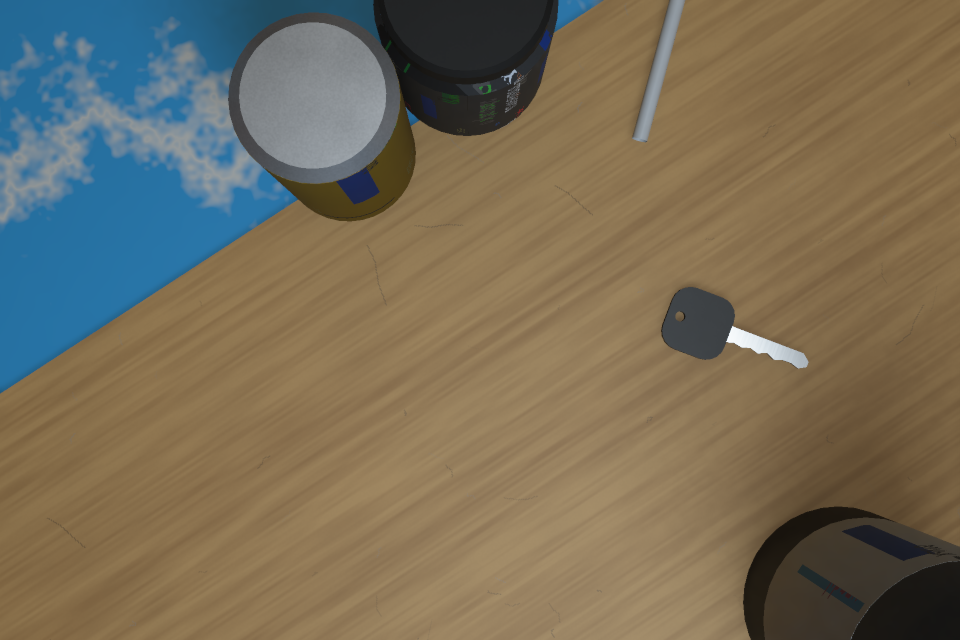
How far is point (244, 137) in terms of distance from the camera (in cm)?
44.1

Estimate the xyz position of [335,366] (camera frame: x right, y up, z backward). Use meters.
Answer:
(-0.057, -0.018, -0.572)

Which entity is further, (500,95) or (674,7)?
(674,7)

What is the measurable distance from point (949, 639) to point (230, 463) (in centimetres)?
29.7

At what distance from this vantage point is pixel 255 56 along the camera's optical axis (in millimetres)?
440

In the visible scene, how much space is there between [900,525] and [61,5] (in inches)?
14.97

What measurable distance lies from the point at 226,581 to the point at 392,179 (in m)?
0.178

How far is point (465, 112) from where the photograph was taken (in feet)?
1.683

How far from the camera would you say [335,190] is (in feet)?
1.526

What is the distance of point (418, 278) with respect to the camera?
1.879ft

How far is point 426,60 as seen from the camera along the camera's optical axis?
1.510 feet

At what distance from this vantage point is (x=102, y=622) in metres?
0.569

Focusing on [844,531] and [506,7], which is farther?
[844,531]

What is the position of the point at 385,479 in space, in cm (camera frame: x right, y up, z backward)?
(-3.7, -6.3, -57.1)

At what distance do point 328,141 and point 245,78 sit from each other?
32 mm

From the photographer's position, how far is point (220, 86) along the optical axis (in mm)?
576

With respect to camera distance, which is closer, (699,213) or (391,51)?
(391,51)

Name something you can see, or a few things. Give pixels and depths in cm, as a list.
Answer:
- can (324, 115): 44.0 cm
